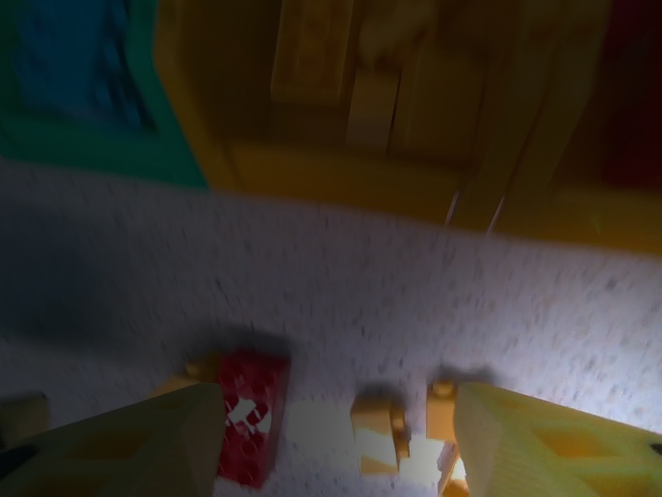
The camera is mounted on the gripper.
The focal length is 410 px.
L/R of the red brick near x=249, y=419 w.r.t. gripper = left
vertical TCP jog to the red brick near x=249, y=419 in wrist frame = down 3.5in
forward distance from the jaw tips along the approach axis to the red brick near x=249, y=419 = 2.8in
